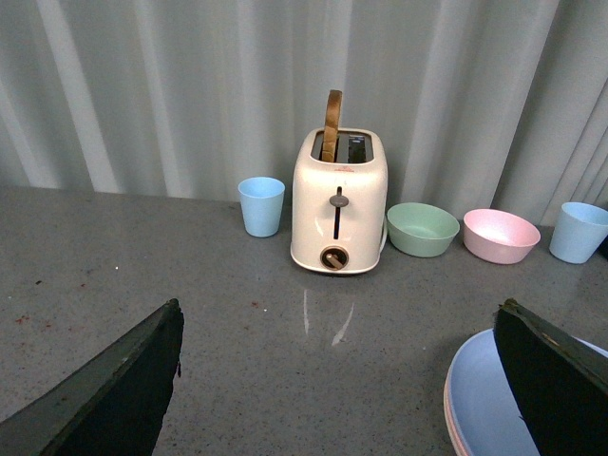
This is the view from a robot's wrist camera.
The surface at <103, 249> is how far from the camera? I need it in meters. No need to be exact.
0.61 m
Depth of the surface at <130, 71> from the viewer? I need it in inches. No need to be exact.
26 in
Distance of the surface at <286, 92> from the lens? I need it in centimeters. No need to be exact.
67 cm
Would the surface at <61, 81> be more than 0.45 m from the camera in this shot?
Yes
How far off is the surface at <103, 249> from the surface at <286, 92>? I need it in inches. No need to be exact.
16 in
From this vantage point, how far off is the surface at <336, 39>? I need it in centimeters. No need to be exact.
60 cm
